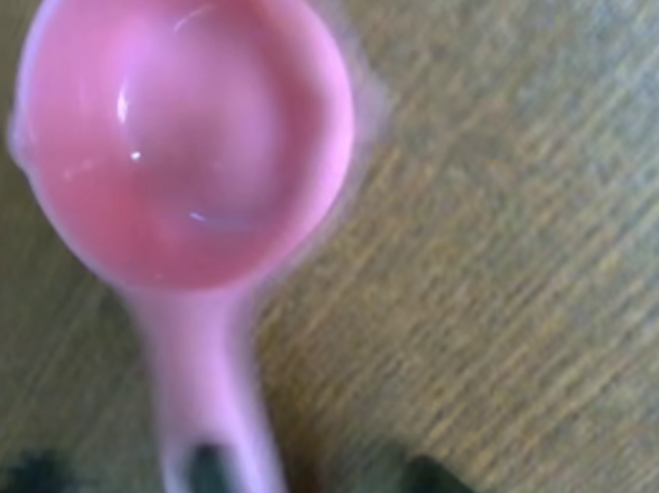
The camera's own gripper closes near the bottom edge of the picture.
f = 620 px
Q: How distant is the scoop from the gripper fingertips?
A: Approx. 2.3 inches
